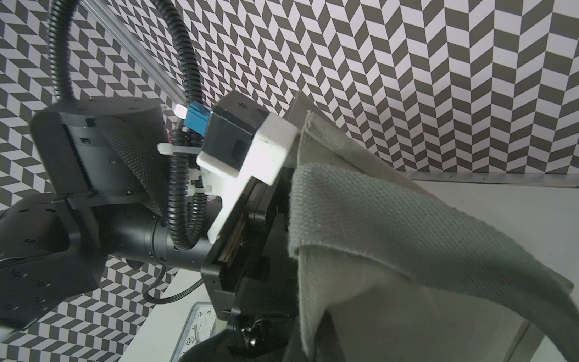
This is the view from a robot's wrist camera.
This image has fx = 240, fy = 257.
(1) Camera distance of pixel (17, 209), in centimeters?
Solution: About 16.3 cm.
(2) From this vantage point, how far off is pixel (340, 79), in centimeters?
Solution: About 43.5 cm.
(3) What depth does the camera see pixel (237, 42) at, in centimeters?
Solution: About 48.8 cm.
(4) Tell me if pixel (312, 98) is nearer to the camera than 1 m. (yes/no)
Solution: Yes.
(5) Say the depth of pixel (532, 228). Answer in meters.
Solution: About 0.348 m.
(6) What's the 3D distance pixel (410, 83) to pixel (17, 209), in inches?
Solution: About 18.3 in.
